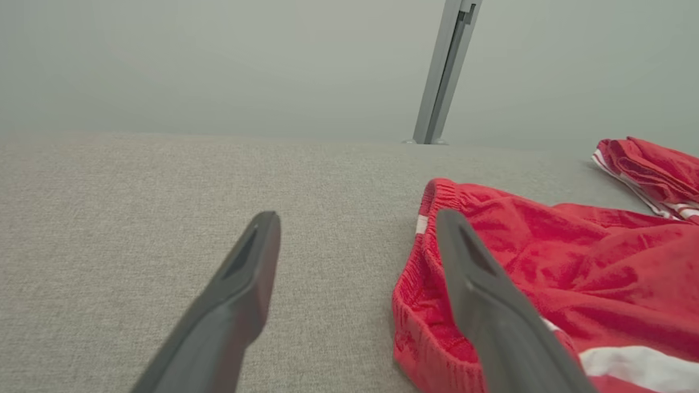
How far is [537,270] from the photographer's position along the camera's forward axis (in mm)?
254

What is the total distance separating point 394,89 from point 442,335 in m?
0.59

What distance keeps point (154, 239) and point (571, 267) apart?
27.7 cm

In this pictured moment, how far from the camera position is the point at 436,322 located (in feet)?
0.74

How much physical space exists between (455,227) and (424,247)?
0.16 meters

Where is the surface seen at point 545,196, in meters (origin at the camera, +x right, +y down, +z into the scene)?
(0.193, 0.001, 0.384)

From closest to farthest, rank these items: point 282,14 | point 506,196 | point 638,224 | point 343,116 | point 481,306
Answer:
point 481,306 → point 506,196 → point 638,224 → point 282,14 → point 343,116

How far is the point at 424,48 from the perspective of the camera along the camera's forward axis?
2.295 feet

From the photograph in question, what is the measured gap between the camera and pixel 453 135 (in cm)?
83.0

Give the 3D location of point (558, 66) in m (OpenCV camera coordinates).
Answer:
(0.421, -0.261, 0.763)

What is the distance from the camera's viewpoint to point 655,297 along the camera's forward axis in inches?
9.05

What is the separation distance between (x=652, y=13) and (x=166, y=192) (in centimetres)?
90.8

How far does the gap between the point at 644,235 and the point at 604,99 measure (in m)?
0.71

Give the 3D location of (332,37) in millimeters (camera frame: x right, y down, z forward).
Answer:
(-29, -270, 661)

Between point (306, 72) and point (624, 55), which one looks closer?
point (306, 72)

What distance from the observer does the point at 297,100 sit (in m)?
0.72

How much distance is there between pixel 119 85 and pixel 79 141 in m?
0.31

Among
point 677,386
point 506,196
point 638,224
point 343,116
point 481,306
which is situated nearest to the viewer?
point 481,306

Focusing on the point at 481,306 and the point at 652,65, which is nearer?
the point at 481,306

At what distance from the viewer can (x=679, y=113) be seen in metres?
0.85

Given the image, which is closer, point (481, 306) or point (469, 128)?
point (481, 306)

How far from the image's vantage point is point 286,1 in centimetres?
61.6

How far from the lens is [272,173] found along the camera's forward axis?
0.37 meters
